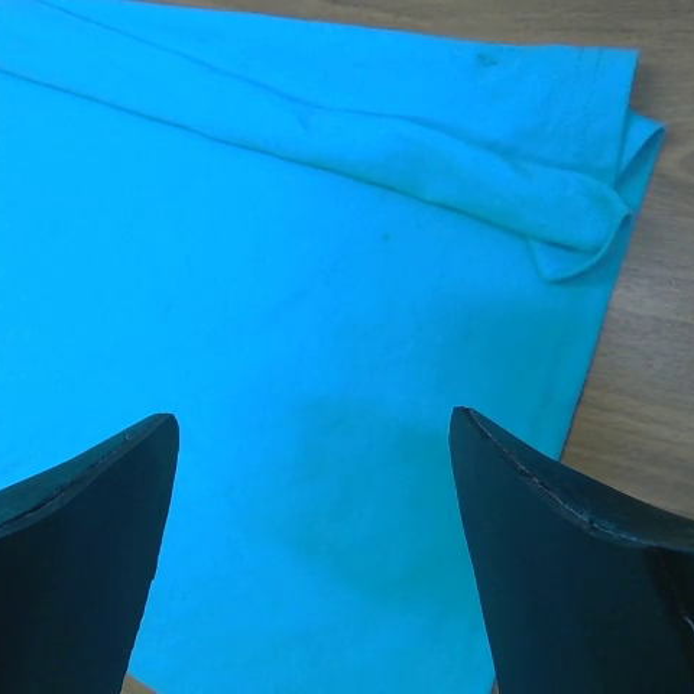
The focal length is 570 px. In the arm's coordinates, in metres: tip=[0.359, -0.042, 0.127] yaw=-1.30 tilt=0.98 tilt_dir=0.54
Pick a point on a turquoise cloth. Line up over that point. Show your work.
Turquoise cloth: pixel (302, 237)
Spot straight below the gripper: (410, 407)
Offset right in the image ~ -0.046 m
Offset up in the image ~ 0.076 m
Image right, in the arm's axes = (cos(yaw), sin(yaw)) = (cos(-1.30), sin(-1.30)) = (0.267, -0.964)
Image up, in the arm's axes = (-sin(yaw), cos(yaw)) = (0.964, 0.267)
Move = offset right * image right + offset up * image up = -0.046 * (0.267, -0.964) + 0.076 * (0.964, 0.267) = (0.061, 0.065) m
Target = tip + move = (0.359, -0.042) + (0.061, 0.065) = (0.420, 0.023) m
Length of the move = sqrt(0.061**2 + 0.065**2) = 0.089 m
Lined up before the move (within 0.02 m)? 0.089 >= 0.02, so no
